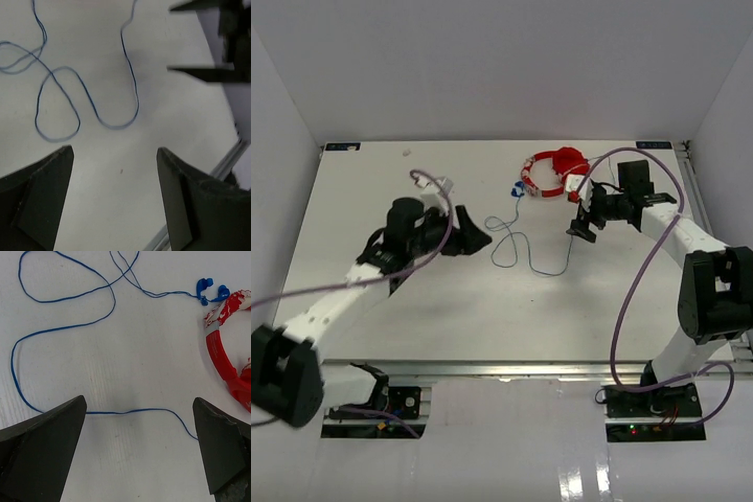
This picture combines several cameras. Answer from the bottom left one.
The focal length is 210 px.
Question: Horizontally speaking, is the small blue plug at (x=201, y=288) right of the tool tip? True or false?
Answer: True

Question: How much more forward travel do the fingers need to be level with the small blue plug at (x=201, y=288)? (Unit: inches)
Answer: Approx. 8.3 inches

